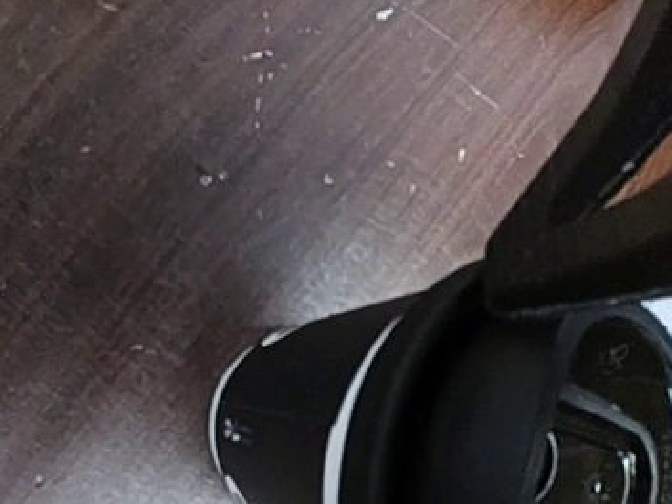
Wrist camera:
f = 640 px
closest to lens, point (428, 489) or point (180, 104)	point (428, 489)
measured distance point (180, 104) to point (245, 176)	3.2 cm
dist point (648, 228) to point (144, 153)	15.6 cm
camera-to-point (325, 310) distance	21.5 cm
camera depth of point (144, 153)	19.1 cm
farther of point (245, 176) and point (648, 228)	point (245, 176)
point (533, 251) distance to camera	9.2 cm
